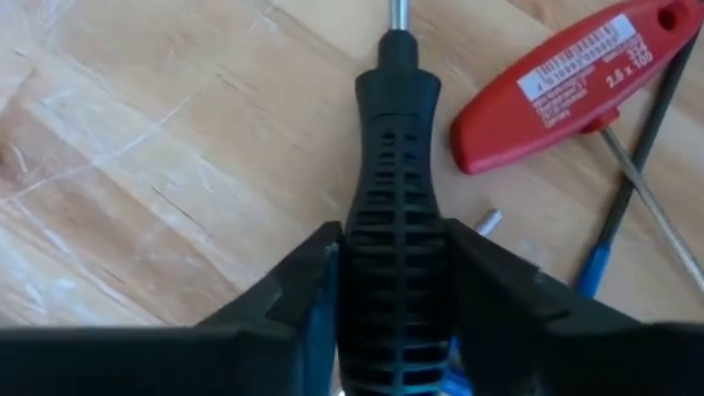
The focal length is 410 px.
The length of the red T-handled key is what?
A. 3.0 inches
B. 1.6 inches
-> A
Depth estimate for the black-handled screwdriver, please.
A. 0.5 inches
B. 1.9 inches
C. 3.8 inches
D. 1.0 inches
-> C
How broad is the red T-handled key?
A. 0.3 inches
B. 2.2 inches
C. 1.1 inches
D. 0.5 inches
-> C
